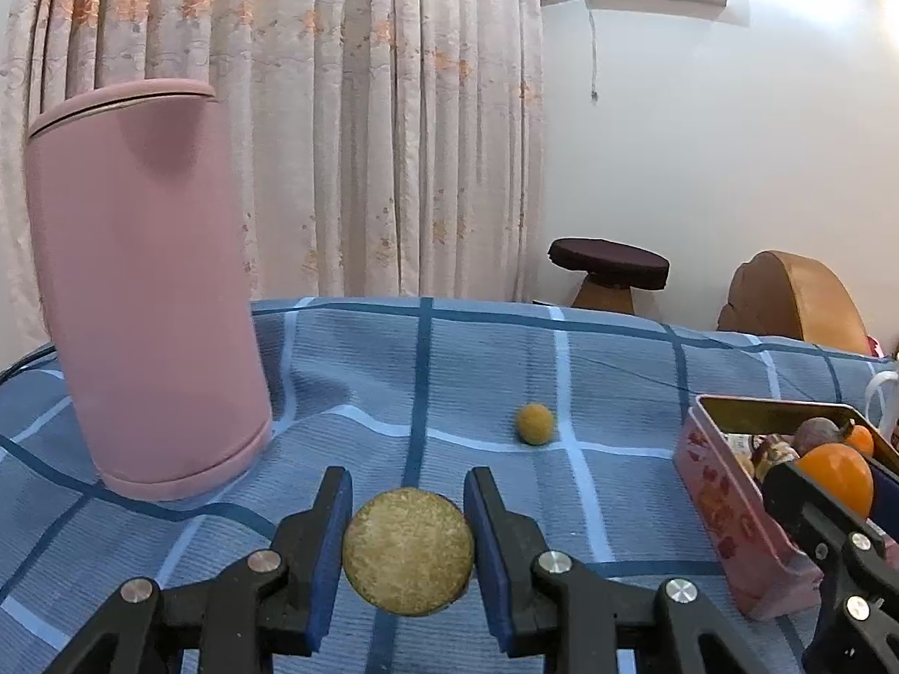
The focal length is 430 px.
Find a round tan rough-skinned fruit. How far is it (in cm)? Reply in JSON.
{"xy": [409, 553], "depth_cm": 9.7}
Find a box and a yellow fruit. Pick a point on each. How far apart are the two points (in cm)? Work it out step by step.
Box: pixel (730, 517), depth ≈ 17.4 cm
Yellow fruit: pixel (534, 423), depth ≈ 27.4 cm
Difference across the image ≈ 10.1 cm
Depth difference = 27.4 − 17.4 = 10.0 cm
Total distance = √(difference across the image² + depth difference²) = √(10.1² + 10.0²) = 14.2 cm
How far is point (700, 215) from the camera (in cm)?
186.8
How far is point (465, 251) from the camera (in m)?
1.865
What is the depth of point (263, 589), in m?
0.072
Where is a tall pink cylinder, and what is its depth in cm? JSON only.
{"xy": [146, 306], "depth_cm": 18.5}
